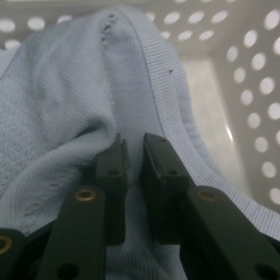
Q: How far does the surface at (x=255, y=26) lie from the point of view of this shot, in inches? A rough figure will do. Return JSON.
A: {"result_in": 6}
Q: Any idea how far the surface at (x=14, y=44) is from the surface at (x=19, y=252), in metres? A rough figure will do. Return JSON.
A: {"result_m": 0.12}
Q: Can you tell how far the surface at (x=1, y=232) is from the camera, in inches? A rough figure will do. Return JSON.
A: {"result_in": 2}
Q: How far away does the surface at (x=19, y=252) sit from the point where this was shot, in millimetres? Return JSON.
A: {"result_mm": 51}
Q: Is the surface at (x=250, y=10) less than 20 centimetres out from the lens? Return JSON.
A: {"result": true}
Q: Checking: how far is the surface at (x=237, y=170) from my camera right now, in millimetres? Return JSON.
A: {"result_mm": 172}
